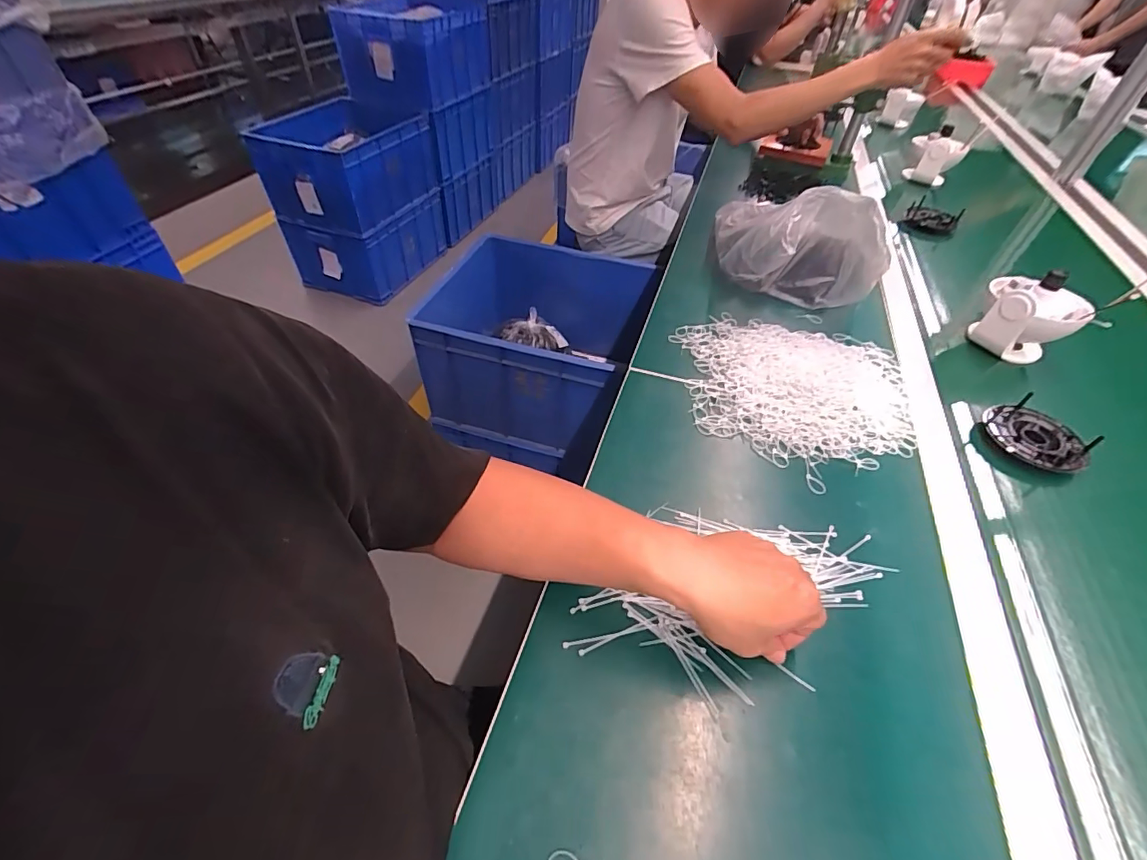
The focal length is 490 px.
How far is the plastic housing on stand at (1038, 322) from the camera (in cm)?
67.8
